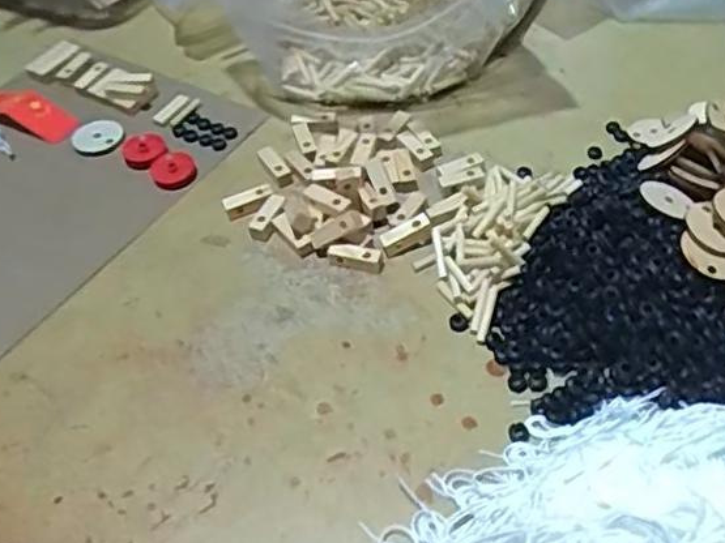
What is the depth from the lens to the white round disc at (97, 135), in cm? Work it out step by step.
Opposite edges: (72, 146), (124, 129)
True size parallel to the image plane ~ 3.7 cm
Size in pixels = sqrt((124 - 72)**2 + (146 - 129)**2) = 55 px
Focal length ~ 780 px
Distance = focal length * true size / size in pixels = 780 * 3.7 / 55 = 52.5 cm
